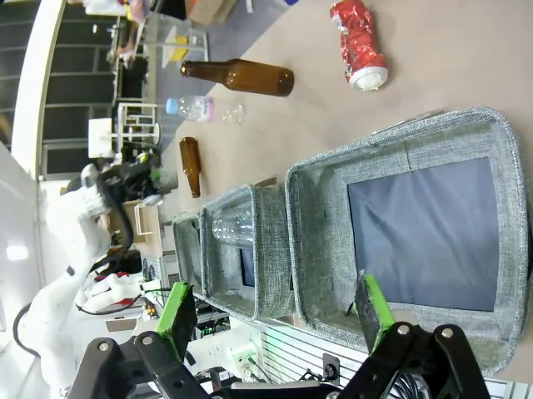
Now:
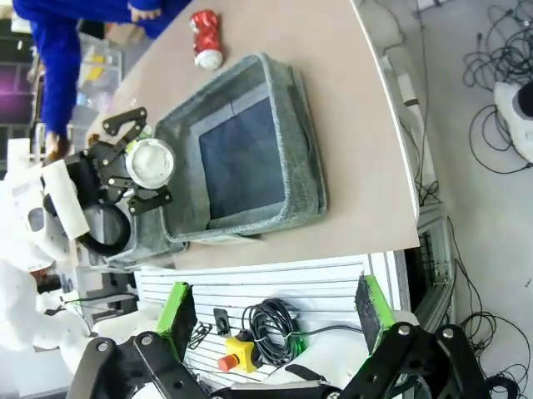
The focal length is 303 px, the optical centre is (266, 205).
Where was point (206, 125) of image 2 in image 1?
[361, 172]
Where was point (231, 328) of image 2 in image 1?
[340, 377]
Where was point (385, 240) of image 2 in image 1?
out of view
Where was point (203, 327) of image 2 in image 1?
[311, 375]
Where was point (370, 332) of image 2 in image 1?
on the gripper
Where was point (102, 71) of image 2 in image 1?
[187, 51]
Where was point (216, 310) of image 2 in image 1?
[326, 355]
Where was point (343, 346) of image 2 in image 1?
out of view
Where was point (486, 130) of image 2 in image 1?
out of view
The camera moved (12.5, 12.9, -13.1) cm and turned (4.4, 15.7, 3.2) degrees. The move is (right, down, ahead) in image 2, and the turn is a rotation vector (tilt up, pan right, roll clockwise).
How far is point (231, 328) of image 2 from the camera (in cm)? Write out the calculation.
Same point in image 1: (340, 377)
Lens distortion: too large to triangulate
Depth by eye ~ 75.7 cm
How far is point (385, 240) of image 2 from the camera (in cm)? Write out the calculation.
Same point in image 1: out of view, so can't triangulate
Depth by eye ~ 34.3 cm
